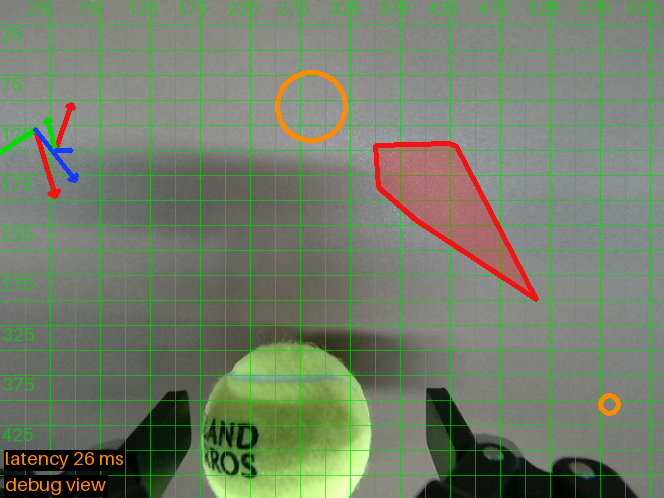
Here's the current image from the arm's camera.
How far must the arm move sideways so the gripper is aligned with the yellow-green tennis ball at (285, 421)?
left: 0.6 cm

